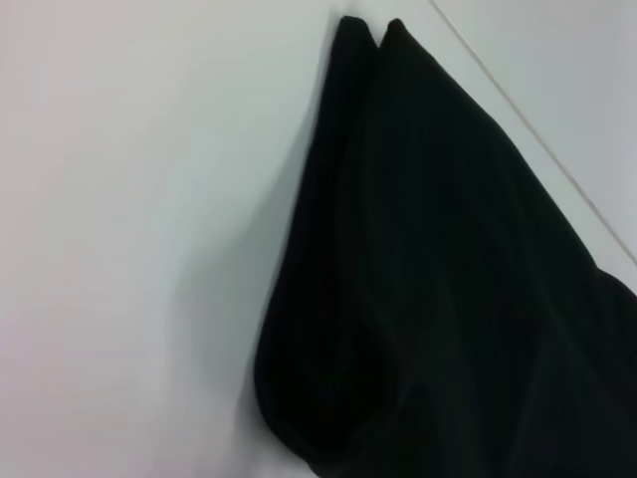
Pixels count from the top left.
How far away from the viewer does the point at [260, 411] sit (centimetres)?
Around 19.7 centimetres.
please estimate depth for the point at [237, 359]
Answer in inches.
Around 7.6 inches.
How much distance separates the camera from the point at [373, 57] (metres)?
Around 0.270 metres.
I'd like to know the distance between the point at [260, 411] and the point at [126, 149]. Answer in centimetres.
Around 9.2 centimetres.
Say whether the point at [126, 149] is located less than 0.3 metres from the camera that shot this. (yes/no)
Yes.
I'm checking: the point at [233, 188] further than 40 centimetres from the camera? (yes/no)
No.
